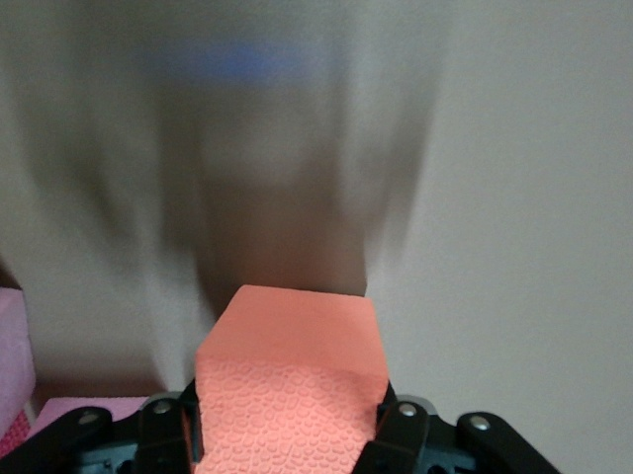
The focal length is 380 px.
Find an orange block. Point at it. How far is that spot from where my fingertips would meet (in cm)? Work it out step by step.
Where the fingertips would meet: pixel (295, 385), depth ≈ 16.4 cm
Orange block: pixel (293, 377), depth ≈ 11.5 cm
Forward = object depth − fingertip depth = 11.5 − 16.4 = -4.9 cm
Right of the fingertips ≈ 0.2 cm
Down from the fingertips ≈ -2.1 cm
Straight-line distance = √(forward² + right² + down²) = √((-4.9)² + 0.2² + (-2.1)²) = 5.3 cm
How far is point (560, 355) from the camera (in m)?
0.215
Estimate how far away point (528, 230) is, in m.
0.171
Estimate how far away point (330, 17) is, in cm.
12.3
